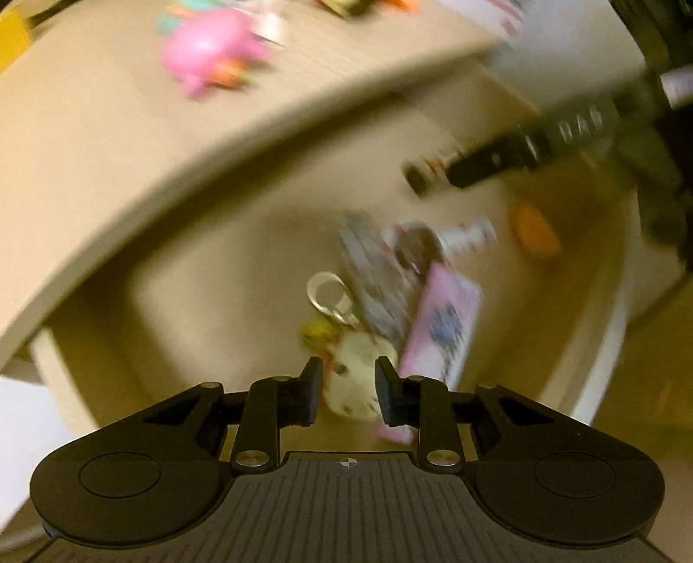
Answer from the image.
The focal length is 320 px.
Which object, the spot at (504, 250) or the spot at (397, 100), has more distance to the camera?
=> spot at (397, 100)
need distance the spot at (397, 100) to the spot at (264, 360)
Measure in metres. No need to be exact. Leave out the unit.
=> 0.33
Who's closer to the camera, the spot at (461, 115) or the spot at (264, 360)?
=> spot at (264, 360)
